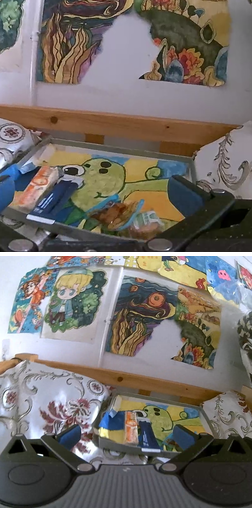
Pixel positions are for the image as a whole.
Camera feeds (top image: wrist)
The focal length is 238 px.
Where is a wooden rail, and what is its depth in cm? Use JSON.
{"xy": [88, 120], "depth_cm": 58.3}
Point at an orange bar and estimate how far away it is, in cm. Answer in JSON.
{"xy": [39, 185], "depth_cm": 41.3}
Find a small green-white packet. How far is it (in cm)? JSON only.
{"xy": [147, 218], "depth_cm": 32.5}
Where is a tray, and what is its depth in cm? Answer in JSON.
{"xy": [189, 167], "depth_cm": 46.8}
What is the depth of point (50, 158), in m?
0.548
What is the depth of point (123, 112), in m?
0.627
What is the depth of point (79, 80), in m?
0.638
